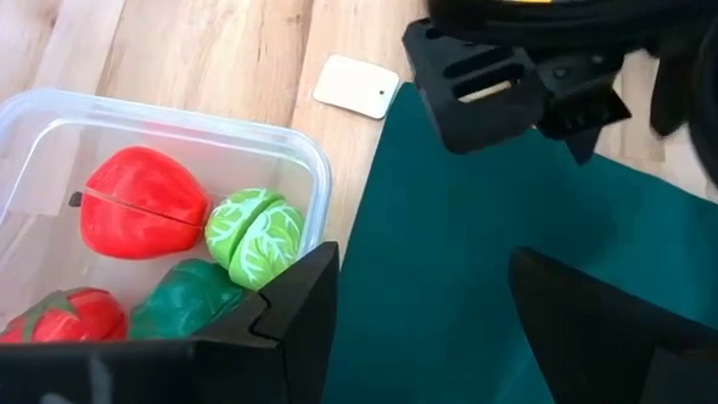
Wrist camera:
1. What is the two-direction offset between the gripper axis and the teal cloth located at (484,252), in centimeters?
Right by 4.7 centimeters and down by 5.4 centimeters.
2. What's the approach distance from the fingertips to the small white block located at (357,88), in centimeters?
Roughly 17.1 centimeters.
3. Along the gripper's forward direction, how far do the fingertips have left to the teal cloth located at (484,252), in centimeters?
Roughly 10.4 centimeters.
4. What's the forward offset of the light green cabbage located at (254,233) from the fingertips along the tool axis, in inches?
Roughly 3.1 inches.
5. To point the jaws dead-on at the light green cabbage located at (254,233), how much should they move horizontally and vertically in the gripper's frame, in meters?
Left by 0.073 meters and down by 0.029 meters.
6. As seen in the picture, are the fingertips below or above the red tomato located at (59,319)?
Above.
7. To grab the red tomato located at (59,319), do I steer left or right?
Left.
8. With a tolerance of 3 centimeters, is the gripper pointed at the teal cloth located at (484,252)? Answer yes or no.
No.
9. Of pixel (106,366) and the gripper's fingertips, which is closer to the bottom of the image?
Pixel (106,366).
